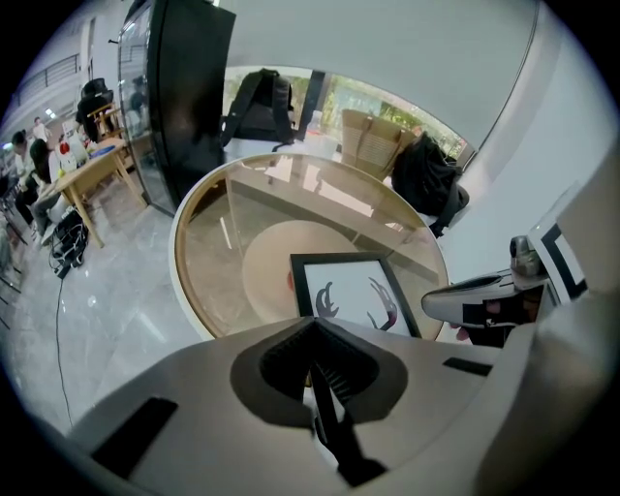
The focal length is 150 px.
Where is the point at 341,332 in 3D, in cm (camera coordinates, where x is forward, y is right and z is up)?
(8.2, 1.8, -5.4)

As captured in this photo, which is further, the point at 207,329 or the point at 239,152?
the point at 239,152

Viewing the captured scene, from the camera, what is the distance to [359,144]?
54.0 centimetres

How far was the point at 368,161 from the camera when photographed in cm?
57.9

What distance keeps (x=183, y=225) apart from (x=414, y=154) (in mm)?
691

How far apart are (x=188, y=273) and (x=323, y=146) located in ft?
2.296

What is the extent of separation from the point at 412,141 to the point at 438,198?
25.1 centimetres

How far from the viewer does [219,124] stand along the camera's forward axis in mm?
503

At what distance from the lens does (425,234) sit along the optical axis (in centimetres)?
36.8

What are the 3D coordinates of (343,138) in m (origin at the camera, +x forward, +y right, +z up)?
(0.570, 0.138, 0.491)

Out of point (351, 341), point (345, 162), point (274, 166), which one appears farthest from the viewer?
point (345, 162)

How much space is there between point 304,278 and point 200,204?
0.250 m

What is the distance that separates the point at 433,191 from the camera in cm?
46.4

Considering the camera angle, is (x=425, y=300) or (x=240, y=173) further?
(x=240, y=173)

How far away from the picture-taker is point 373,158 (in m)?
0.565

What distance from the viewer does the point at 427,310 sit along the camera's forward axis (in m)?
0.123

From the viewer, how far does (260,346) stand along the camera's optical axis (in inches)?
2.51

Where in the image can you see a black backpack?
[257, 105]
